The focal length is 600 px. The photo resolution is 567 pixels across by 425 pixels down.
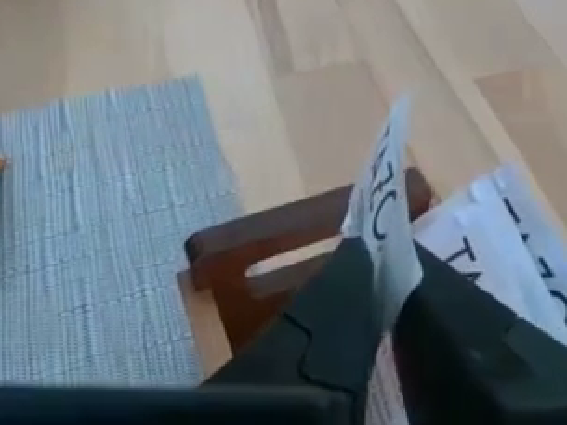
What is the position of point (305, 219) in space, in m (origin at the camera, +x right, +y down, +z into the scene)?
(0.006, 0.002, 0.167)

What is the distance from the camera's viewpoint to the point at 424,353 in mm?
83

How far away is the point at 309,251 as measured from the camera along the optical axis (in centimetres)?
17.3

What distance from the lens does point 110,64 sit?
291mm

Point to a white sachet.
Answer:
(383, 171)

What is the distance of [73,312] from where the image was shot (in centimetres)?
21.7

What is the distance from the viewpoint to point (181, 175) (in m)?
0.251

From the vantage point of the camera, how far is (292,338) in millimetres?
69

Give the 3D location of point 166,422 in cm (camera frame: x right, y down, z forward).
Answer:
(-0.7, 1.2, 3.6)

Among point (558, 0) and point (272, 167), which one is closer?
point (272, 167)

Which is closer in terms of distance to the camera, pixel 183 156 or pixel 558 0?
pixel 183 156

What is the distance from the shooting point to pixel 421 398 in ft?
0.286

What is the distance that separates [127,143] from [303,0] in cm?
12.8

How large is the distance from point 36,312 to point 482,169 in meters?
0.181

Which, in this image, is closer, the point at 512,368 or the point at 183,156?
the point at 512,368

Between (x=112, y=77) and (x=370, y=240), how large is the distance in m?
0.219

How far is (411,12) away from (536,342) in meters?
0.276

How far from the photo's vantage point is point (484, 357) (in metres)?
0.064
